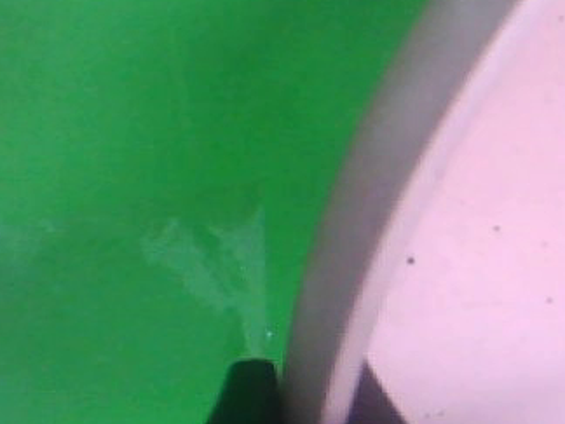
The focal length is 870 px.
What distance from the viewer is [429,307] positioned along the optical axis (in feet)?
0.404

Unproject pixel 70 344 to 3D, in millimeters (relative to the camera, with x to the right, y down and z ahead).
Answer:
(-55, 35, 229)

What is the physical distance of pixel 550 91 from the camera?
118mm

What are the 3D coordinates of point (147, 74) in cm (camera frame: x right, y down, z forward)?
(-3.2, -3.3, 20.9)

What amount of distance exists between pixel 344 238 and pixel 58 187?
13.2cm

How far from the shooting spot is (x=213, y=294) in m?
0.245

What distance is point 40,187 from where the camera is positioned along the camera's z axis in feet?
0.681

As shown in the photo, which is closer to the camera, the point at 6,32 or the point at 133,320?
the point at 6,32

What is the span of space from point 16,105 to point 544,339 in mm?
125

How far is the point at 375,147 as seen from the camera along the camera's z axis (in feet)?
0.297

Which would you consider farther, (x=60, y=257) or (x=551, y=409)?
(x=60, y=257)

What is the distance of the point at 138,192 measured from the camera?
22.0 centimetres

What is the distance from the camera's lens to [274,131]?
9.19 inches

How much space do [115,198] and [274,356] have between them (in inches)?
3.07

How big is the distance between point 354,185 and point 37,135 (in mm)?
128

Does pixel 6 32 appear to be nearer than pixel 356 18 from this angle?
Yes

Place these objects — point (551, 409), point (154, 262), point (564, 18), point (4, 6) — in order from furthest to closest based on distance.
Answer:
point (154, 262), point (4, 6), point (551, 409), point (564, 18)

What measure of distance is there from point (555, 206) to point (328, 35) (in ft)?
0.375

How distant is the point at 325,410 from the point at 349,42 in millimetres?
152

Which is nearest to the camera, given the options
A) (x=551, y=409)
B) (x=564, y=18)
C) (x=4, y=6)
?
(x=564, y=18)

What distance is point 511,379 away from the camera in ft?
0.448

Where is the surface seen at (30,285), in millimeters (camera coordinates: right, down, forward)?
(-62, 18, 216)

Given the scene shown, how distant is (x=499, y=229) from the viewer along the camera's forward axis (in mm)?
125
